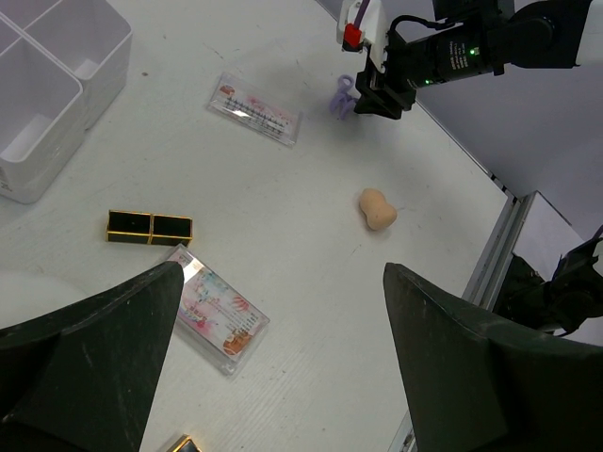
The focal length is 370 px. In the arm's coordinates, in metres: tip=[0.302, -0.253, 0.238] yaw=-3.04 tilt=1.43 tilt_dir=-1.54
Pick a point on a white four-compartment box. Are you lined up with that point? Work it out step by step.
White four-compartment box: pixel (63, 47)
Spot straight below the gripper: (182, 362)
Gap right in the picture: about -0.162 m
Gap up in the picture: about 0.262 m
Picture right, in the arm's axes = (cos(yaw), sin(yaw)) = (cos(-3.04), sin(-3.04)) = (-0.995, -0.101)
Picture up, in the arm's axes = (-sin(yaw), cos(yaw)) = (0.101, -0.995)
Move = gap right * picture right + gap up * picture up = -0.162 * (-0.995, -0.101) + 0.262 * (0.101, -0.995) = (0.188, -0.244) m
New position = tip + move = (0.302, -0.253) + (0.188, -0.244) = (0.490, -0.497) m
Length of the move = sqrt(0.188^2 + (-0.244)^2) = 0.308 m
Lined up (within 0.02 m)? 0.308 >= 0.02, so no
